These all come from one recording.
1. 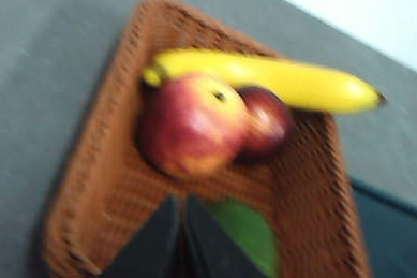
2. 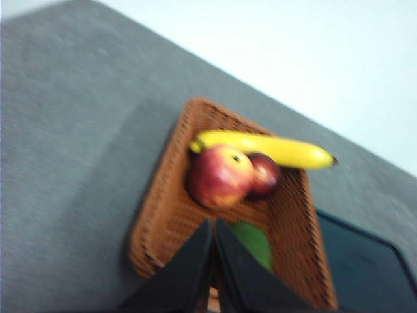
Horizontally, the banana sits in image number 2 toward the right.
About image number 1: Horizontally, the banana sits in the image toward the right.
